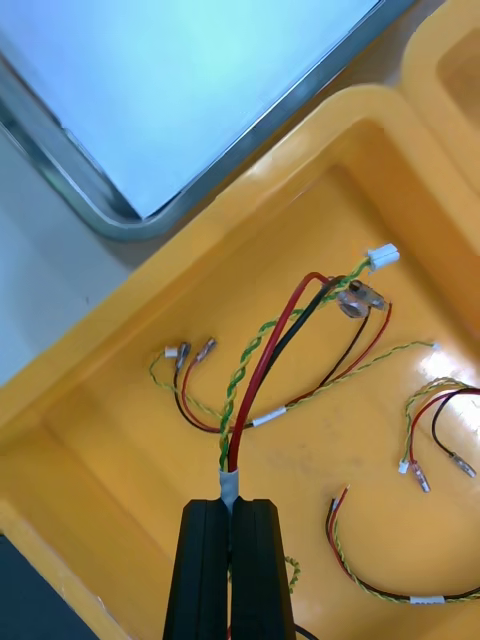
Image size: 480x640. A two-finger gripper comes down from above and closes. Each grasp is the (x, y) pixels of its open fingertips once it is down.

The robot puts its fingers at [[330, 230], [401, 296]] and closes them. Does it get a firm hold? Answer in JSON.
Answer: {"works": true}

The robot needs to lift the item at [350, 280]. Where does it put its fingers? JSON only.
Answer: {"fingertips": [[249, 317], [304, 349]]}

